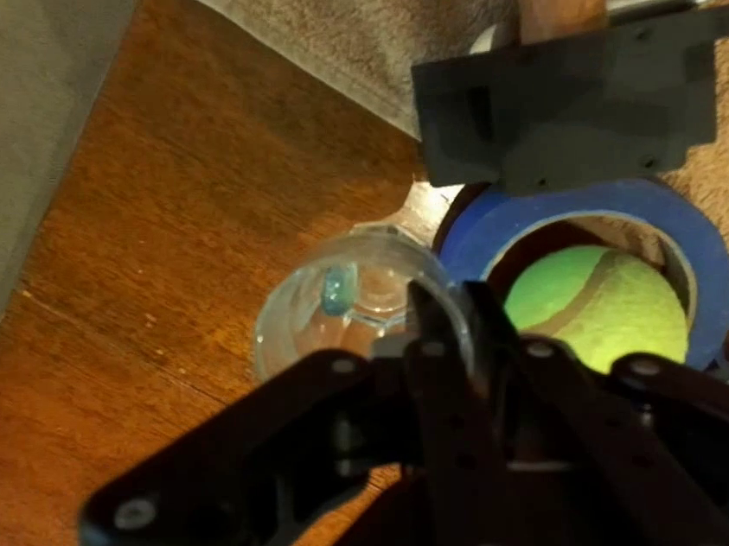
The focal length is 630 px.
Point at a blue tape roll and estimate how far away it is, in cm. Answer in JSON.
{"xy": [501, 218], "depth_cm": 23.0}
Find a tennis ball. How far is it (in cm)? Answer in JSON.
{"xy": [592, 300], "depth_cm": 21.7}
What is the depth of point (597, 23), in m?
0.196
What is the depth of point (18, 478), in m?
0.333
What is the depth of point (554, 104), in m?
0.195
